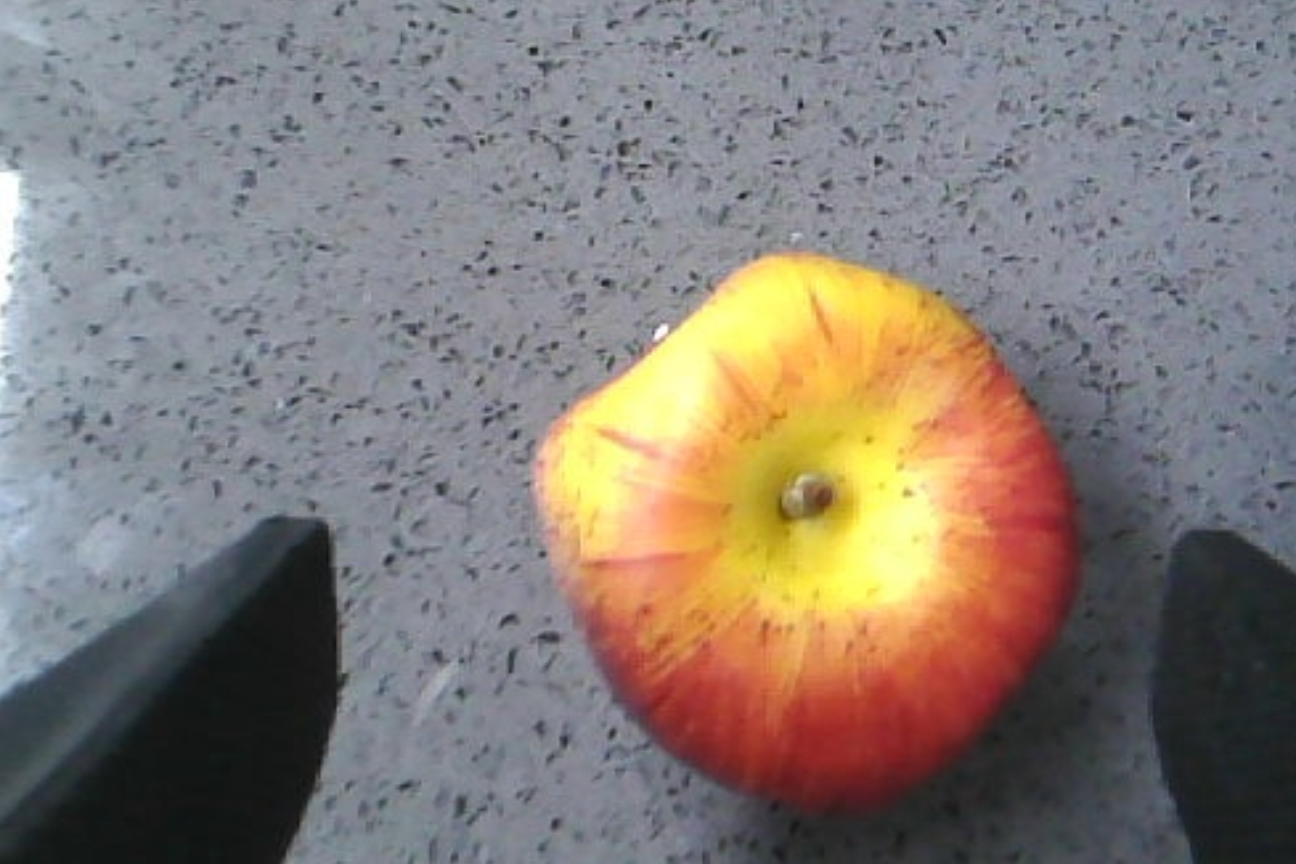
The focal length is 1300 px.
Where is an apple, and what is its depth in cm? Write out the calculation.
Location: (809, 534)
Endpoints: (658, 343), (979, 731)
Size in pixels = sqrt((979 - 658)^2 + (731 - 343)^2) = 504 px
Physical size ≈ 5.9 cm
Depth = focal length * physical size / size in pixels = 1300 * 5.9 / 504 = 15.2 cm
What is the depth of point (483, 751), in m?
0.20
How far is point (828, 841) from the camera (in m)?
0.20
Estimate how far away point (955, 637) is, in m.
0.15
